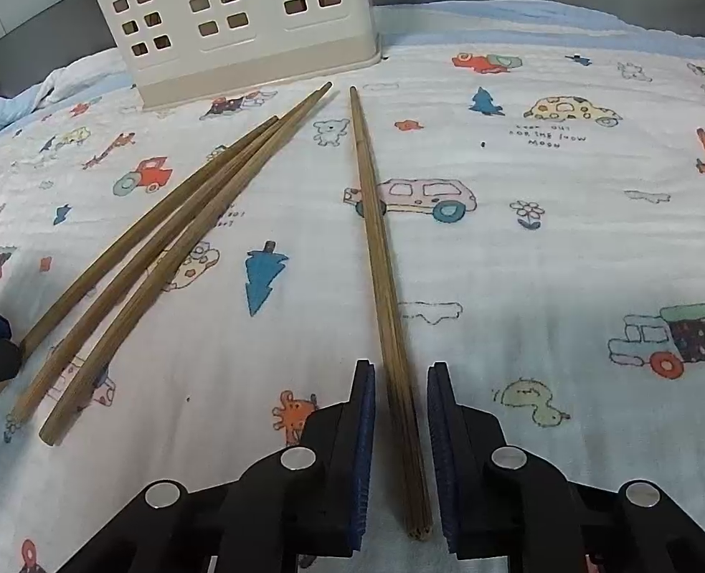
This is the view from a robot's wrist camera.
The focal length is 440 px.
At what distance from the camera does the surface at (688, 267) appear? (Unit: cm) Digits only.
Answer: 13.2
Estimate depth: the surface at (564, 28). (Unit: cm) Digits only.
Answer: 28.2
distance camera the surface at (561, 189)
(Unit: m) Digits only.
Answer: 0.169
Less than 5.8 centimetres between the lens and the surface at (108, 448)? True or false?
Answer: False
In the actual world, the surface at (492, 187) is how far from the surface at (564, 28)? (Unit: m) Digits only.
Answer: 0.225
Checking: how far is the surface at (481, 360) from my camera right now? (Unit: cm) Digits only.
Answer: 13.1
